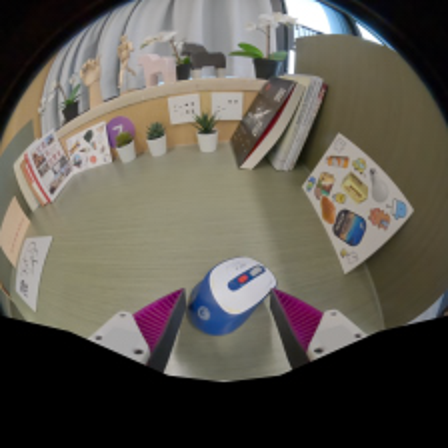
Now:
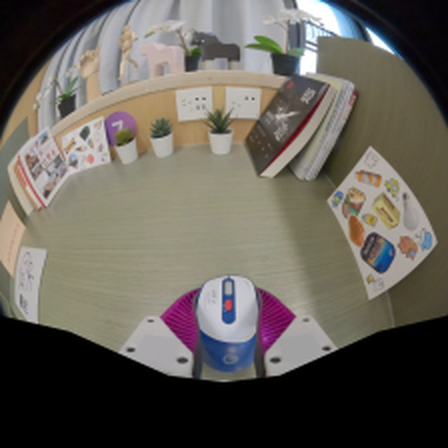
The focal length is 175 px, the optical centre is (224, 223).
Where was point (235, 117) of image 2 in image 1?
[219, 118]
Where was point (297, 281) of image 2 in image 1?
[266, 250]
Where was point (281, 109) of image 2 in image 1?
[259, 108]
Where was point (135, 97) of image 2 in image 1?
[132, 103]
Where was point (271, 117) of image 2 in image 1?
[251, 116]
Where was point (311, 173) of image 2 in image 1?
[287, 163]
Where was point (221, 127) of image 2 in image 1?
[207, 127]
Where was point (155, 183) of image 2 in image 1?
[150, 177]
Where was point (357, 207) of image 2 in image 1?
[327, 188]
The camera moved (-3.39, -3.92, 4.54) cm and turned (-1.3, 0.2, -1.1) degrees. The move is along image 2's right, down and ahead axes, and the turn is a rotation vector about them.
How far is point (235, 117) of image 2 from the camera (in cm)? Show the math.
In image 1: (219, 118)
Lens distortion: too large to triangulate
Estimated depth ≈ 38.4 cm
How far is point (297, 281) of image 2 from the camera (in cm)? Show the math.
In image 1: (266, 250)
Lens distortion: too large to triangulate
Estimated depth ≈ 20.5 cm
